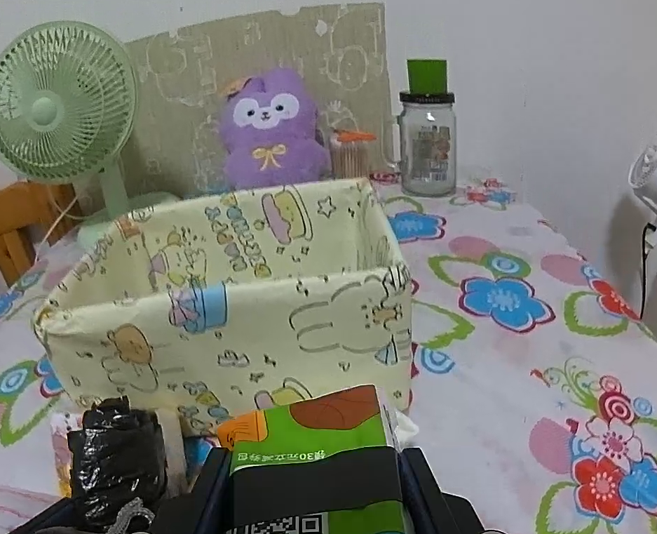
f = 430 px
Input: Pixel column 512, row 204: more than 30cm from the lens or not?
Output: yep
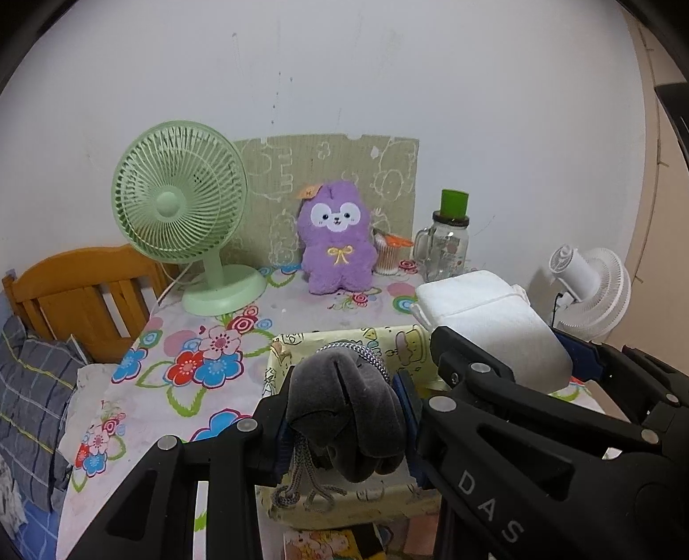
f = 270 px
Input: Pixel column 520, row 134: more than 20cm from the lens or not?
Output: yep
